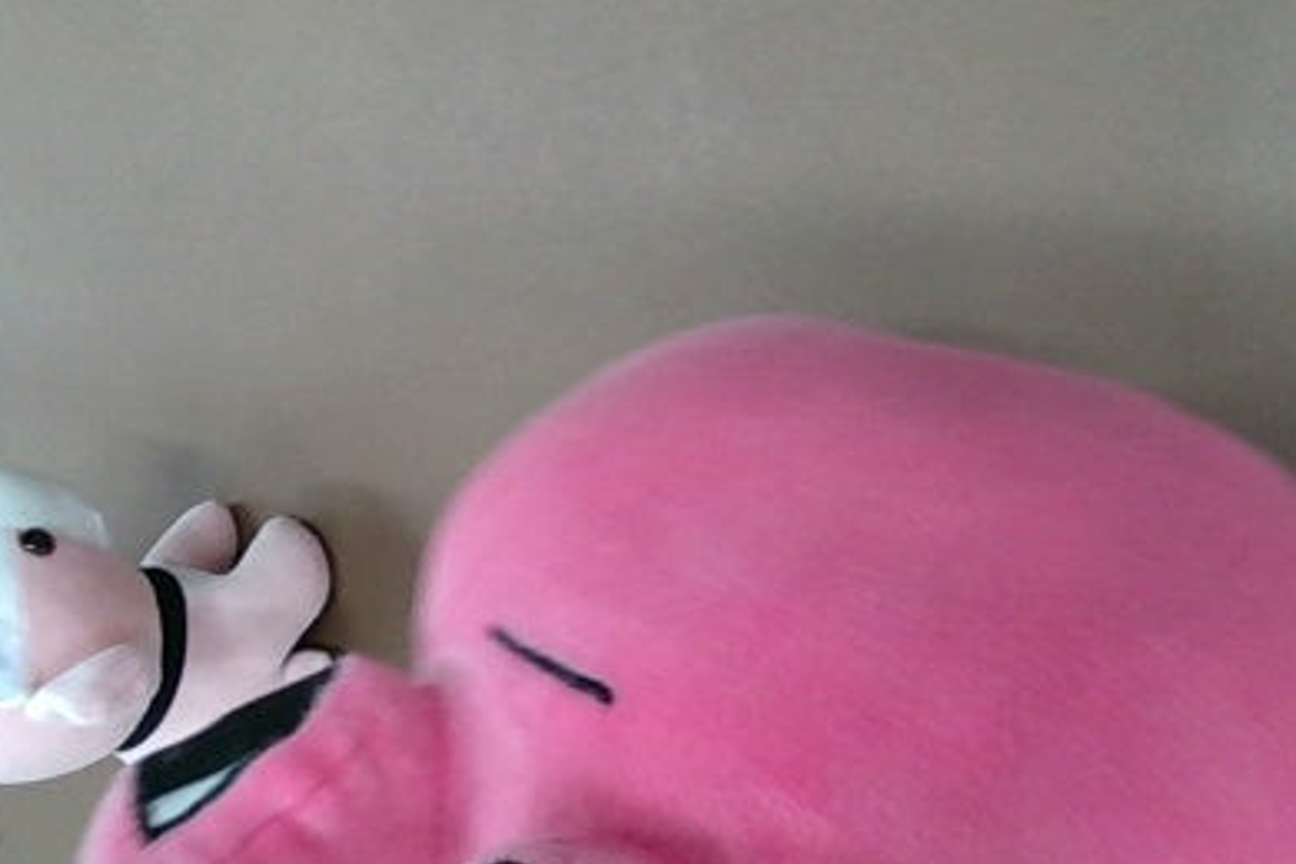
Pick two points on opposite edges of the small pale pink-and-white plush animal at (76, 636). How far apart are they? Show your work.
Real size ≈ 9.4 cm
Edges: (56, 776), (95, 513)
Apparent size = √((95 - 56)² + (776 - 513)²) = 266 px
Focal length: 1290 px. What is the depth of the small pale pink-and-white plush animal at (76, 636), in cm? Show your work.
Depth = focal length × real size / apparent size = 1290 × 9.4 / 266 = 45.6 cm
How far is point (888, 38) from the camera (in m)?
0.352
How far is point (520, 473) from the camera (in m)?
0.236
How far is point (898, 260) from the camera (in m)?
0.366
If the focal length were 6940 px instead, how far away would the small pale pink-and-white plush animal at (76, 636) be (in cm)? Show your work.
Depth = focal length × real size / apparent size = 6940 × 9.4 / 266 = 245.2 cm
